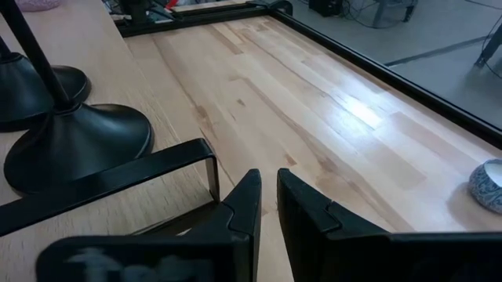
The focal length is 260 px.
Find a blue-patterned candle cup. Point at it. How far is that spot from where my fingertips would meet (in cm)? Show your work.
Where the fingertips would meet: pixel (274, 183), depth ≈ 10.9 cm
Blue-patterned candle cup: pixel (485, 179), depth ≈ 28.0 cm
Ahead = object depth − fingertip depth = 28.0 − 10.9 = 17.1 cm
Right of the fingertips ≈ 25.0 cm
Down from the fingertips ≈ 2.5 cm
Total distance = √(ahead² + right² + down²) = √(17.1² + 25.0² + 2.5²) = 30.4 cm
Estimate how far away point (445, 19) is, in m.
3.300
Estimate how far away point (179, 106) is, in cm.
41.3
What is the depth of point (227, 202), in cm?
7.5
